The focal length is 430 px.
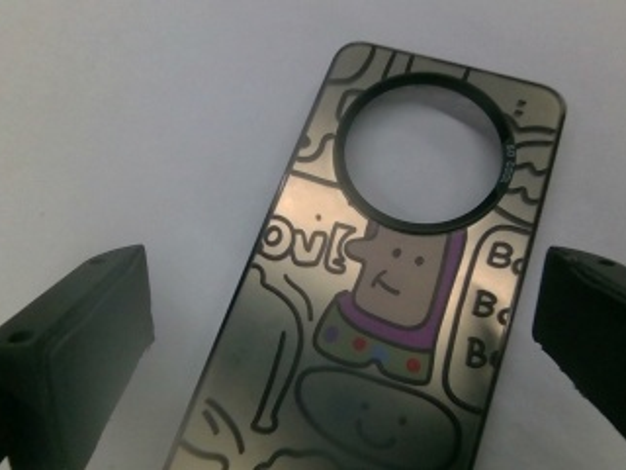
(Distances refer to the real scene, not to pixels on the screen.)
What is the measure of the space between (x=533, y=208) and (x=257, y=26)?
12.0cm

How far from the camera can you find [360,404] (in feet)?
0.40

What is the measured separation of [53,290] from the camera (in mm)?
71

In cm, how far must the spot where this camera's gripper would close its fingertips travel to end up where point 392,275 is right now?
2.5

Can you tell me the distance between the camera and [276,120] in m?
0.15

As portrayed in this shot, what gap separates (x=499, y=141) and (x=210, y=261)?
0.10 m

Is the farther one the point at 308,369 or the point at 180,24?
the point at 180,24

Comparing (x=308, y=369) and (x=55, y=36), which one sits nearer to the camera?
(x=308, y=369)

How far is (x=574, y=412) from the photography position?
12.1cm

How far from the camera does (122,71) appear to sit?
16.6 centimetres

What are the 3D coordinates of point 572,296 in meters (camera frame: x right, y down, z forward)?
(0.050, 0.012, 0.084)

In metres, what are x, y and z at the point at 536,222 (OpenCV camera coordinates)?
(0.068, -0.004, 0.130)

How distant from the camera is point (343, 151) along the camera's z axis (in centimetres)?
14.1

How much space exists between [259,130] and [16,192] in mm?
96

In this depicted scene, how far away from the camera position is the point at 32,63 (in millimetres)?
172

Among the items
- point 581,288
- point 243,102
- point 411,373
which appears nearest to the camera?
point 581,288

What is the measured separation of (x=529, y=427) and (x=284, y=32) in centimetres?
15.7

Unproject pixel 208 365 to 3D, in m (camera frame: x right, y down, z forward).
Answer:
(-0.032, 0.040, 0.128)

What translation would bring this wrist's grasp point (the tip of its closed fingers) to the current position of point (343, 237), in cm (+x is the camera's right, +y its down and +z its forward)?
(0.3, -0.6, 2.1)

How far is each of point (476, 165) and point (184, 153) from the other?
102mm

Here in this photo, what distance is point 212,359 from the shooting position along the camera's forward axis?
0.13 metres

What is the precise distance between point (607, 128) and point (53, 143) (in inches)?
7.80

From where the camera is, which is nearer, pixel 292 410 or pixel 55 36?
pixel 292 410

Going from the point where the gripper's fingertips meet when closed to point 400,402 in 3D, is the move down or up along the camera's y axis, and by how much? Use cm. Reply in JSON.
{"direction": "down", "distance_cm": 4.1}

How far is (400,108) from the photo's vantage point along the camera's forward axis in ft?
0.49

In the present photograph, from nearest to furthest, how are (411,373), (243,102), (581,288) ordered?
1. (581,288)
2. (411,373)
3. (243,102)

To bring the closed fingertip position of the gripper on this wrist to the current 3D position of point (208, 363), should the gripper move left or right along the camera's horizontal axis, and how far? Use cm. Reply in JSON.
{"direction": "left", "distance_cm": 3.8}
